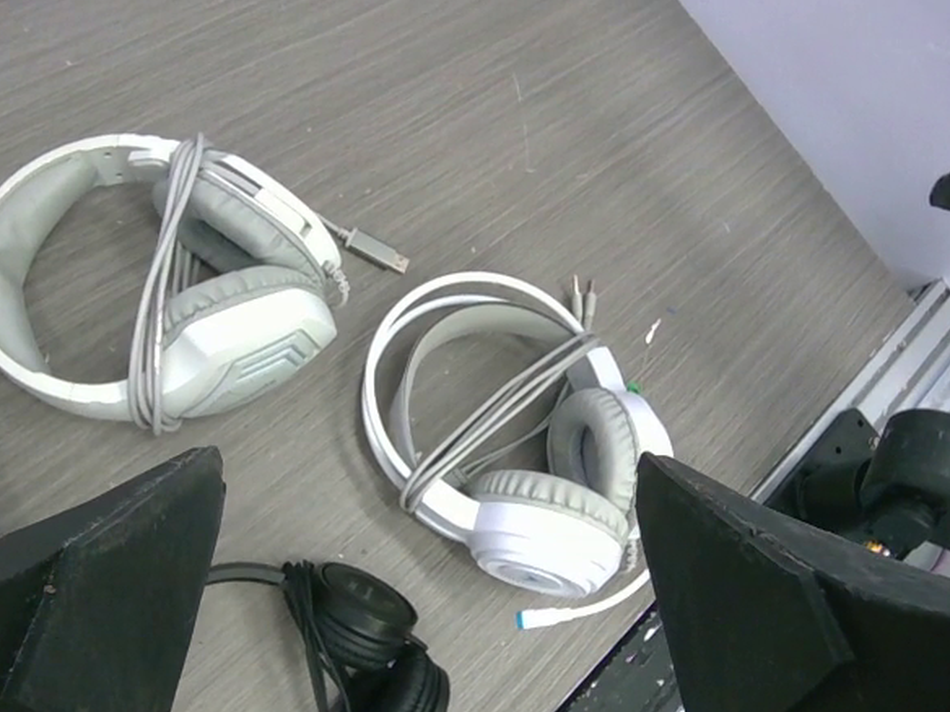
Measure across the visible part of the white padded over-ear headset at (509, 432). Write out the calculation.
Physical size ≈ 17.2 cm
Endpoints: (435, 530), (586, 332)
Size in pixels = √((586 − 435)² + (530 − 332)²) = 249 px
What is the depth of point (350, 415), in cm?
48.0
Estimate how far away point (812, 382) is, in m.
0.624
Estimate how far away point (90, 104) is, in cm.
47.9
